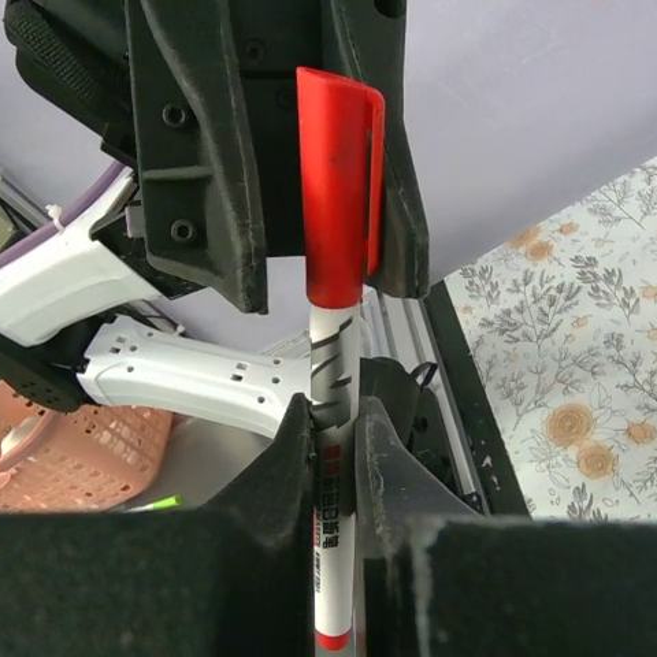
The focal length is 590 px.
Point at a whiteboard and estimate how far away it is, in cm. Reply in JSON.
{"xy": [559, 88], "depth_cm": 60.8}
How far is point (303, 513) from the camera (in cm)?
7.6
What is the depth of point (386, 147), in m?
0.112
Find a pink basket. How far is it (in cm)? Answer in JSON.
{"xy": [84, 461], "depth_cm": 70.0}
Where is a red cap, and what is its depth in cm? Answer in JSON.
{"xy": [341, 103], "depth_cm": 9.7}
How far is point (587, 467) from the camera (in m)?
0.446
